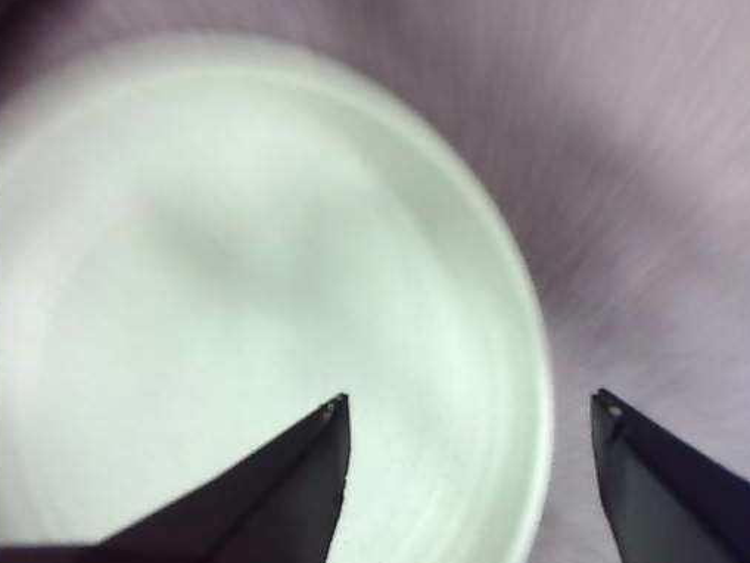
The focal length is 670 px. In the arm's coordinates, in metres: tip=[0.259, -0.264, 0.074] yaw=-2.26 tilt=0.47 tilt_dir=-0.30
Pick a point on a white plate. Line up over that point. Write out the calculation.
White plate: pixel (240, 240)
Spot straight below the gripper: (511, 387)
Offset right in the picture: about -0.091 m
Offset up in the picture: about 0.046 m
Picture right, in the arm's axes = (cos(yaw), sin(yaw)) = (cos(-2.26), sin(-2.26)) = (-0.636, -0.772)
Picture up, in the arm's axes = (-sin(yaw), cos(yaw)) = (0.772, -0.636)
Move = offset right * picture right + offset up * picture up = -0.091 * (-0.636, -0.772) + 0.046 * (0.772, -0.636) = (0.093, 0.041) m
New position = tip + move = (0.259, -0.264) + (0.093, 0.041) = (0.352, -0.223) m
Distance to move = sqrt(0.093^2 + 0.041^2) = 0.102 m
Lined up before the move (within 0.02 m)? 0.102 >= 0.02, so no
